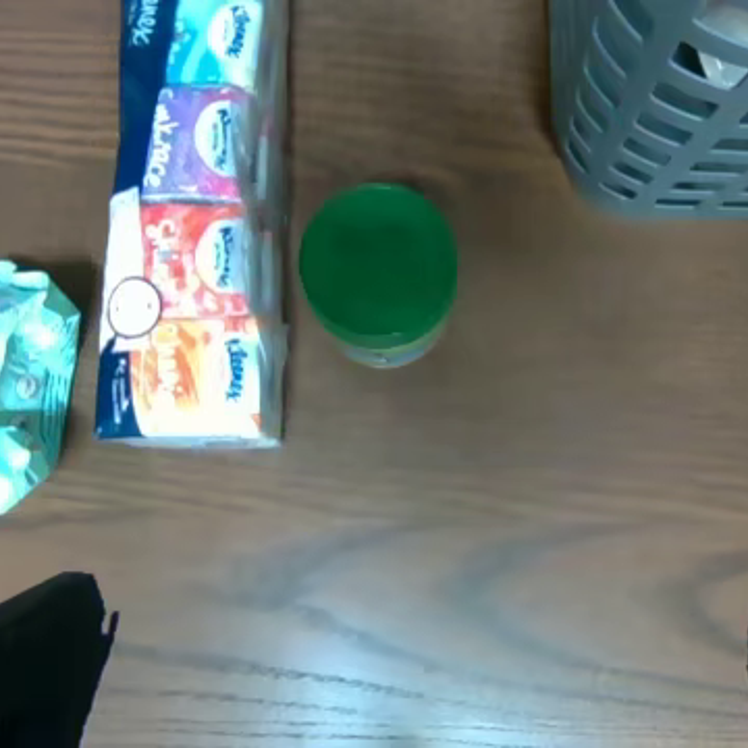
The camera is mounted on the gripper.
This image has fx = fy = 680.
Q1. If the tissue multipack and the pale green packet @ [5, 391] exchange spots in this image, where does the pale green packet @ [5, 391] sit relative to the tissue multipack, left or right?
A1. Right.

Q2. If x-coordinates increased from the right edge toward the left edge, would the tissue multipack have a higher x-coordinate than the pale green packet @ [5, 391]?
A2. No.

